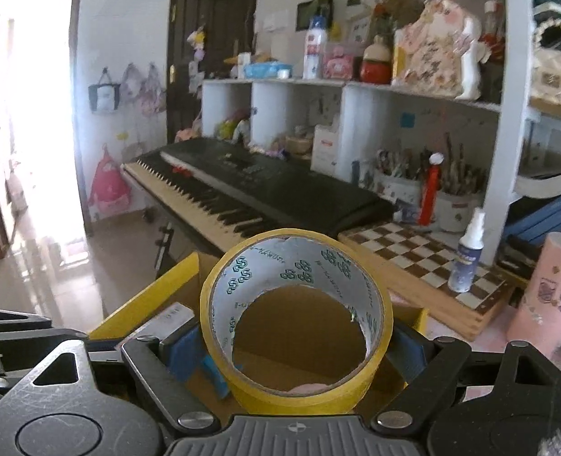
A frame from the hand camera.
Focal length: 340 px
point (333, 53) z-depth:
74.1 cm
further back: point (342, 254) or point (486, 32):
point (486, 32)
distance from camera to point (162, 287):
29.3 cm
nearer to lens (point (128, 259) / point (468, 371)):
point (468, 371)
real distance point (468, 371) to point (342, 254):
7.5 cm
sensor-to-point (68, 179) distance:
227.4 cm
